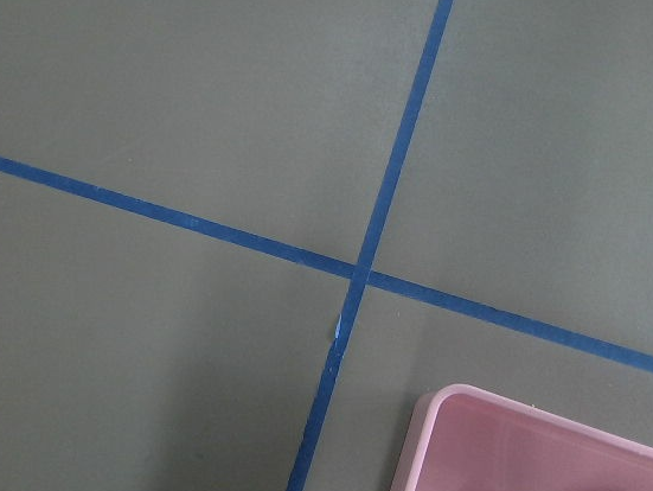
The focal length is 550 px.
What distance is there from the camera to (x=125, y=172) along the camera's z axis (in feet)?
1.256

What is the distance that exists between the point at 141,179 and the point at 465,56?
0.805 ft

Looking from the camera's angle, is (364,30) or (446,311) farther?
(364,30)

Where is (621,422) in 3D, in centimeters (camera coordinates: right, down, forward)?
(18.5, 11.1, 34.3)

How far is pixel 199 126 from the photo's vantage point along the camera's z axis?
0.387m

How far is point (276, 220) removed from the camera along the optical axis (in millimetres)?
373

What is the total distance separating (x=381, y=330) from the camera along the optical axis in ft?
1.175

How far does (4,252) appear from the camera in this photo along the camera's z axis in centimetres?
37.5

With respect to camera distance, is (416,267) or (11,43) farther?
(11,43)

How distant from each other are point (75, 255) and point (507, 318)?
0.292 m

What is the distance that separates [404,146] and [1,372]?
0.309m

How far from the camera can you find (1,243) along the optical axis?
37.6 cm

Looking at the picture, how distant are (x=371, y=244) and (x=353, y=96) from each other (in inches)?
4.24

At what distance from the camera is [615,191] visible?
1.216 ft

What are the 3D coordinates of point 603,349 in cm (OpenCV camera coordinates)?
(17.8, 6.7, 35.2)

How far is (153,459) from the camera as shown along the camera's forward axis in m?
0.348

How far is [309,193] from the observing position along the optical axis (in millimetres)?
376

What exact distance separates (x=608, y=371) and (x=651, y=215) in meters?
0.109

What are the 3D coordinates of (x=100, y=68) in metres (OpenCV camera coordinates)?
(-0.165, -0.129, 0.398)

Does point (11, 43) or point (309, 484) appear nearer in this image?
point (309, 484)

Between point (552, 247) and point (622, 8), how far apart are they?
18.7 centimetres
